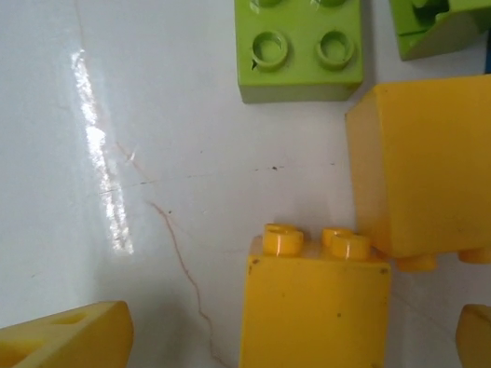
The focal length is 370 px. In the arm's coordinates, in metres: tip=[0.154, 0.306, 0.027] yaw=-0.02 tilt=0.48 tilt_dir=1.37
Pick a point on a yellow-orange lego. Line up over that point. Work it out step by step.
Yellow-orange lego: at (316, 296)
Where the gripper would land: (296, 321)
Gap right in the picture ≈ 0.003 m
Gap up in the picture ≈ 0.011 m
Picture right, in the arm's axes = (cos(yaw), sin(yaw)) = (cos(-0.02), sin(-0.02)) = (1.000, -0.020)
Picture up, in the arm's axes = (-sin(yaw), cos(yaw)) = (0.020, 1.000)
Move = gap right × picture right + gap up × picture up = 0.003 × (1.000, -0.020) + 0.011 × (0.020, 1.000) = (0.003, 0.011) m
Goal = tip + move = (0.154, 0.306) + (0.003, 0.011) = (0.157, 0.317) m
Length of the move = √(0.003² + 0.011²) = 0.011 m
Lined up before moving (within 0.02 m)? 0.011 < 0.02, so yes
